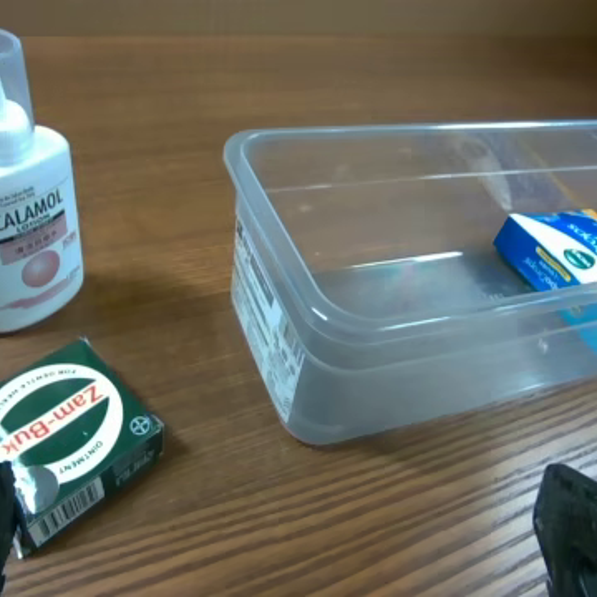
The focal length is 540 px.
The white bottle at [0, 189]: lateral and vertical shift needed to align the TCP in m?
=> Move 0.113 m to the left and 0.017 m up.
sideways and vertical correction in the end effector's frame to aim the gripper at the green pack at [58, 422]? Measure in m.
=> The alignment correction needed for the green pack at [58, 422] in the gripper's frame is 0.089 m to the left and 0.066 m down.
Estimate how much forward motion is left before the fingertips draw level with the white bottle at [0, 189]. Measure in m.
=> 0.144 m along the approach axis.
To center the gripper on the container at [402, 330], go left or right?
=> Easy: right.
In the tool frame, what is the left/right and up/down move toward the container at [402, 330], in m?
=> The alignment correction needed for the container at [402, 330] in the gripper frame is 0.043 m to the right and 0.021 m down.
